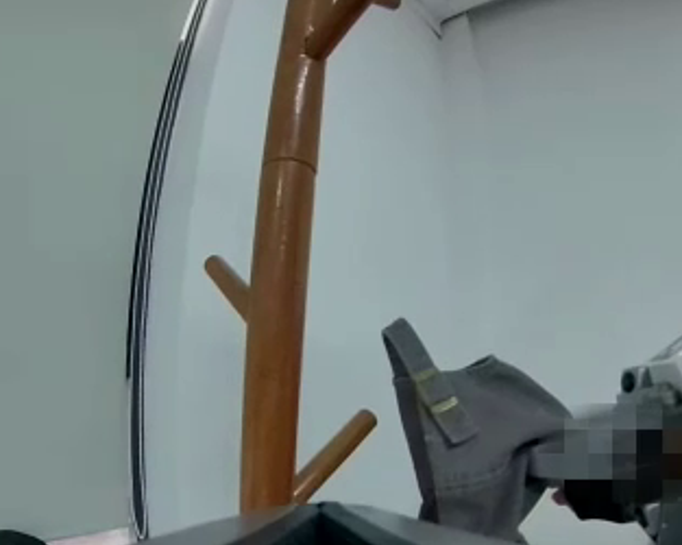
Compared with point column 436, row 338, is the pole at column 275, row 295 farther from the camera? No
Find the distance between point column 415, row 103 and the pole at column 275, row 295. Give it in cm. Straight line: 110.6 cm.
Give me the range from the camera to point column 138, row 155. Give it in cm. Its depth is about 64.6 cm.
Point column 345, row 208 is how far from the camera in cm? I'd say 78.2 cm.
